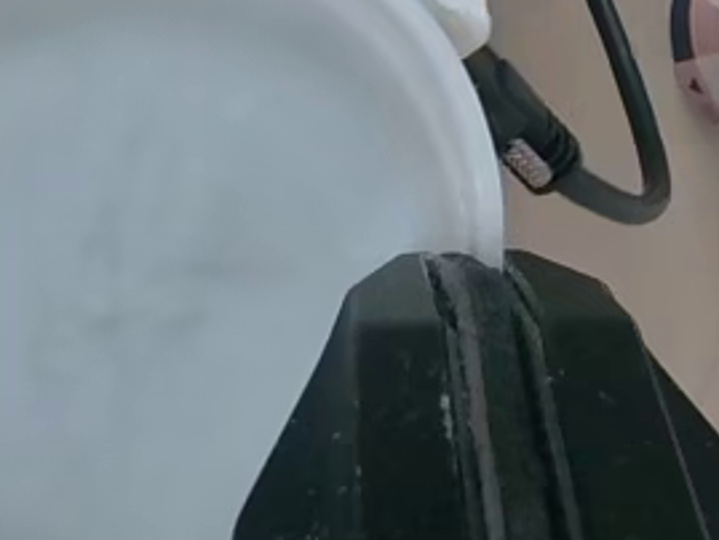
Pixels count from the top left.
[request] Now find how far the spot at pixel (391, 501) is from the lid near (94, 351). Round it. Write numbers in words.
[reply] five centimetres
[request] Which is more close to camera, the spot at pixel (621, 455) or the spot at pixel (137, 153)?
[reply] the spot at pixel (621, 455)
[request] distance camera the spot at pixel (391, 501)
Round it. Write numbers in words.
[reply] six centimetres
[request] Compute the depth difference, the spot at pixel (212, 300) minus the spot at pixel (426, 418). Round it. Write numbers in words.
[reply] four centimetres
